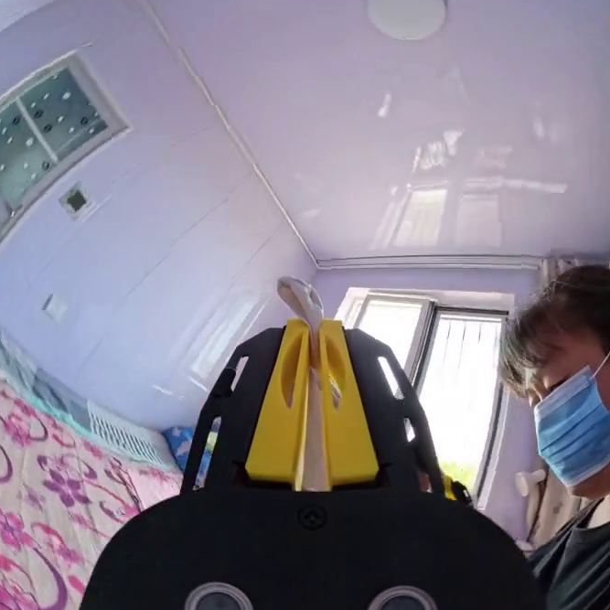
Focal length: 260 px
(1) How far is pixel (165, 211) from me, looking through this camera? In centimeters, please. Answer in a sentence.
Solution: Looking through the camera, pixel (165, 211) is about 159.2 cm away.
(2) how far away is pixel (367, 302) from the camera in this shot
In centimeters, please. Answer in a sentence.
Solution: The camera is separated from pixel (367, 302) by 231.5 cm.
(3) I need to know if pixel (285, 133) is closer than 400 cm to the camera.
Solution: yes
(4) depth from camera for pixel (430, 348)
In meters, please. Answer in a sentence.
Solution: The camera is separated from pixel (430, 348) by 1.862 m.
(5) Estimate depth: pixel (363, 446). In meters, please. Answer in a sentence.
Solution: Measured from the camera, pixel (363, 446) is 0.065 m away.
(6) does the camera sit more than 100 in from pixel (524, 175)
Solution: no
